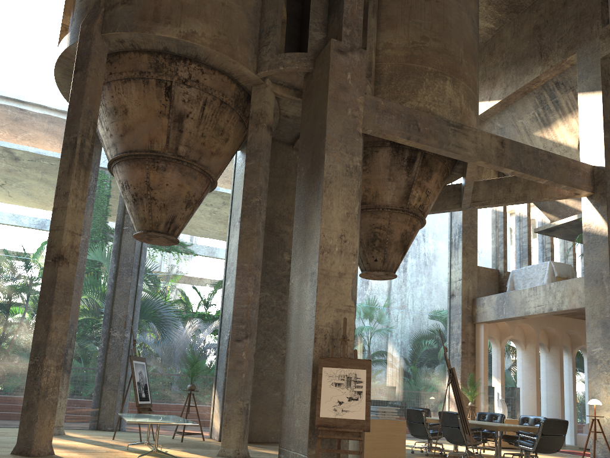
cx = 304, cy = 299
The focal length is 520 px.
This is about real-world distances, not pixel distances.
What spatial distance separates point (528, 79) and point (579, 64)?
157 cm

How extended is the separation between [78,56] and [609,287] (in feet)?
35.2

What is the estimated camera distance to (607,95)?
11.6m

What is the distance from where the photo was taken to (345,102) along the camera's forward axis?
317 inches

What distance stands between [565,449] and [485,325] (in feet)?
12.5

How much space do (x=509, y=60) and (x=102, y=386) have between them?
13464mm

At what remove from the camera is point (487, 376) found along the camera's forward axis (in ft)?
47.8

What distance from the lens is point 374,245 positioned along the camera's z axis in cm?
1098

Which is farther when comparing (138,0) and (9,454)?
(138,0)

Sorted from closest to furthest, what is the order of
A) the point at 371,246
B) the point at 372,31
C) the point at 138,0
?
1. the point at 138,0
2. the point at 372,31
3. the point at 371,246

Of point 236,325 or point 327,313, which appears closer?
point 327,313

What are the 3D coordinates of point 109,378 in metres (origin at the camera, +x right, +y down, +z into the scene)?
(-4.25, 1.72, 11.38)

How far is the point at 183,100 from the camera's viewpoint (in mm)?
8776

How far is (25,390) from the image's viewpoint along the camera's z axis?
718 cm

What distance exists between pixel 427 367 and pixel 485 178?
142ft

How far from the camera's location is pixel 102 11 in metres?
8.20

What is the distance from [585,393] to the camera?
2090 inches

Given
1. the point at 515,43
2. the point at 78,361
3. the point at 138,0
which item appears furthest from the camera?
the point at 78,361

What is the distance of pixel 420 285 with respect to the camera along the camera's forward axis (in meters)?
56.4

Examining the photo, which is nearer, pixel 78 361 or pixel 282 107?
pixel 282 107

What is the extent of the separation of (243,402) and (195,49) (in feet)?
18.6

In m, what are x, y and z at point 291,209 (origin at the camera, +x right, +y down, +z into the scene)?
(-0.30, -1.96, 11.37)

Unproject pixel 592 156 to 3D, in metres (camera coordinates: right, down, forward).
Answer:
(6.34, -3.16, 11.55)
